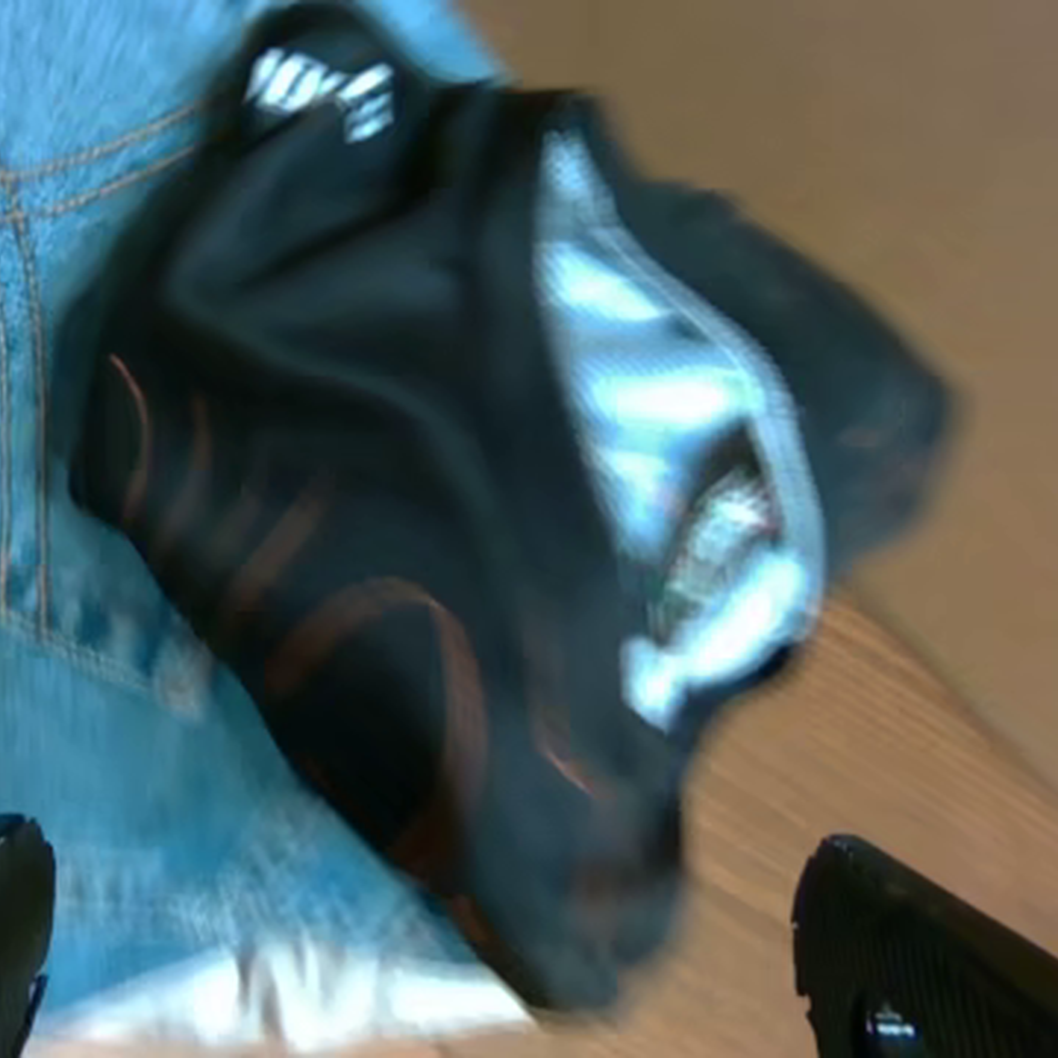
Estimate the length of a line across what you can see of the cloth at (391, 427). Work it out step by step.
Actual size ≈ 16.0 cm
Edges: (133, 237), (743, 686)
Size in pixels = sqrt((743 - 133)^2 + (686 - 237)^2) = 757 px
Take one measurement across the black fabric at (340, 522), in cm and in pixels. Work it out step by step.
Actual size ≈ 8.6 cm
Edges: (144, 553), (588, 485)
Size in pixels = sqrt((588 - 144)^2 + (553 - 485)^2) = 449 px
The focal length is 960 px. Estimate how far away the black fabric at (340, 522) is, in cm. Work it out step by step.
Depth = focal length * actual size / size in pixels = 960 * 8.6 / 449 = 18.4 cm
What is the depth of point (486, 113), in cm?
20.0
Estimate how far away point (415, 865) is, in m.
0.188
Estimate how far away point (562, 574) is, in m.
0.187
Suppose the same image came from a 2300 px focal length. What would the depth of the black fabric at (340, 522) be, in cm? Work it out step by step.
Depth = focal length * actual size / size in pixels = 2300 * 8.6 / 449 = 44.1 cm
